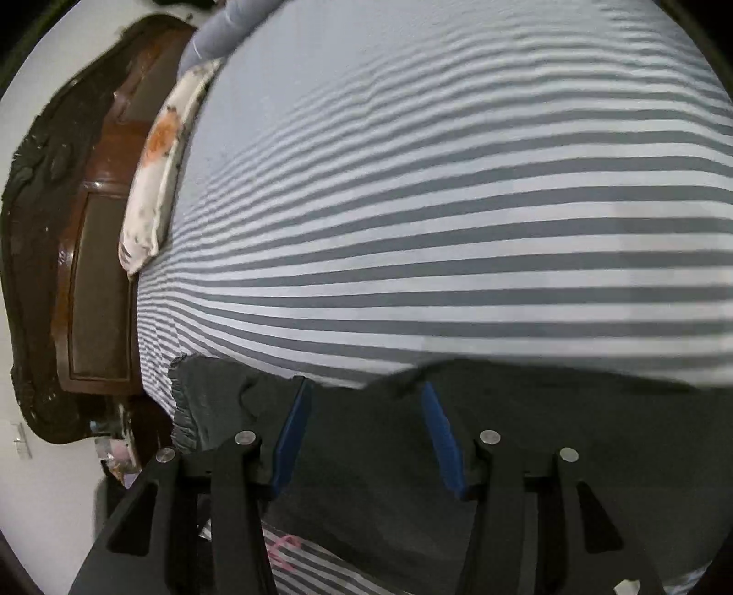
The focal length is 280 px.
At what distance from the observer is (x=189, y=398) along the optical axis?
0.297 meters

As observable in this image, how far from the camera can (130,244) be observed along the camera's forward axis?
49.0 centimetres

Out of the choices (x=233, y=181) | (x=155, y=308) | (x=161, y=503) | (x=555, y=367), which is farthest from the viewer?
(x=155, y=308)

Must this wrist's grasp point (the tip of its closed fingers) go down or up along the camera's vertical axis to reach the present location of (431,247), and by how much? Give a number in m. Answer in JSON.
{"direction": "up", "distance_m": 0.072}

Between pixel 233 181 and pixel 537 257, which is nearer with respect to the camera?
pixel 537 257

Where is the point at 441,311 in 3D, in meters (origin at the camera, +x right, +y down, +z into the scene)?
(0.043, 0.001, 0.154)

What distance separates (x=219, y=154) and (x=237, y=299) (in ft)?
0.898

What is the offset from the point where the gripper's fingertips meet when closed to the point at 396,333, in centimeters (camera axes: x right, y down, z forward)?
(1.9, -2.2, 4.1)

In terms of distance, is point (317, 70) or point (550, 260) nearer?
point (550, 260)

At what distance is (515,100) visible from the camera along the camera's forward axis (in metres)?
0.122

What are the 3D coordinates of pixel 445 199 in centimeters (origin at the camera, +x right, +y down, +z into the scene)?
(4.9, -6.5, 15.3)

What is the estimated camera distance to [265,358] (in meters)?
0.248

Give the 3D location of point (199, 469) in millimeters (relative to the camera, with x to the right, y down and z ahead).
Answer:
(-48, 47, 63)

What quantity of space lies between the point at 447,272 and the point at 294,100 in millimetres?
276

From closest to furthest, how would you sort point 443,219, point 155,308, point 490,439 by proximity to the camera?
point 490,439 < point 443,219 < point 155,308

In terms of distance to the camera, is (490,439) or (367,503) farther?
(367,503)

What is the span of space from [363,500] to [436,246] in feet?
0.553

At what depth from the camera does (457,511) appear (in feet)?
0.401

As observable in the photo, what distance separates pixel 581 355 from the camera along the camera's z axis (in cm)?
10.8

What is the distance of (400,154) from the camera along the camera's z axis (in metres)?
0.172

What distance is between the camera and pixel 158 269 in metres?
0.541

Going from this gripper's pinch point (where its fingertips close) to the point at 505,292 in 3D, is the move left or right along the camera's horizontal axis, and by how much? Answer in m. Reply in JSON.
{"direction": "right", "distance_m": 0.072}

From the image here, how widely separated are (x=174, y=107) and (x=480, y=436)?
2.833 ft

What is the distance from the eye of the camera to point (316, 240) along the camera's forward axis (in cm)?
21.5

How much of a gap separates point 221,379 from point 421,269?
23.0 cm

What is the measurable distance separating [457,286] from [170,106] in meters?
0.825

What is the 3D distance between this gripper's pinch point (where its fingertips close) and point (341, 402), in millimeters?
52
